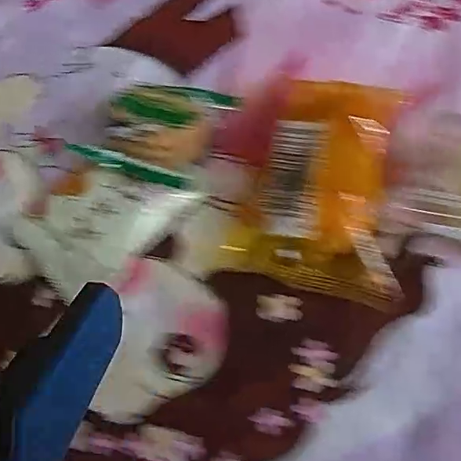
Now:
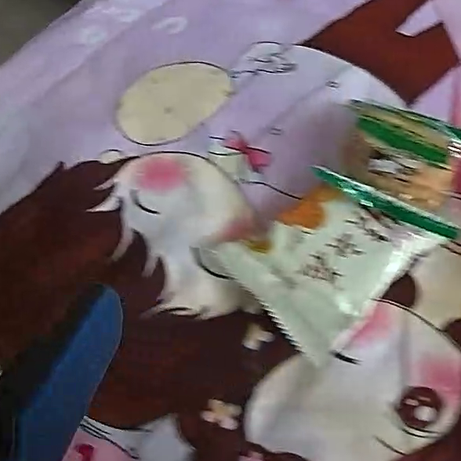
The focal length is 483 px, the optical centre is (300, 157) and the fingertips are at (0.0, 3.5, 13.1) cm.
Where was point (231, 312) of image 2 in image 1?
[30, 277]
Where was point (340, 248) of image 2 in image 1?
[100, 211]
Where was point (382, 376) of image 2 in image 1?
[143, 324]
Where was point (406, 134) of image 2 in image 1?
[156, 104]
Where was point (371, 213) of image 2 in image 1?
[126, 177]
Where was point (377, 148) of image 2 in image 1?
[122, 119]
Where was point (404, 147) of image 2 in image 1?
[149, 115]
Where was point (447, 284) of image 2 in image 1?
[212, 239]
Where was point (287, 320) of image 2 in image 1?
[63, 278]
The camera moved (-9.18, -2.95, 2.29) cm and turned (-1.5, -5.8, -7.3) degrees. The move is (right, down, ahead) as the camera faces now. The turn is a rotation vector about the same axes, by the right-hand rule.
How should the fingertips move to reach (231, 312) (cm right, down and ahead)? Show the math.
Match in image 1: (30, 277)
Lens distortion: too large to triangulate
Depth ≈ 20.4 cm
Right of the camera ≈ -3.0 cm
Down from the camera ≈ 6.8 cm
From the fingertips = (right, down, depth) - fingertips = (-3.0, 6.8, 20.4) - (0.0, 3.5, 13.1) = (-3.0, 3.3, 7.3) cm
Between the fingers? no
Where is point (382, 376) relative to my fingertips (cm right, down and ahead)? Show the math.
Match in image 1: (143, 324)
Lens distortion: too large to triangulate
Depth ≈ 18.3 cm
Right of the camera ≈ 3.4 cm
Down from the camera ≈ 9.1 cm
From the fingertips = (right, down, depth) - fingertips = (3.4, 9.1, 18.3) - (0.0, 3.5, 13.1) = (3.4, 5.6, 5.2) cm
Between the fingers? no
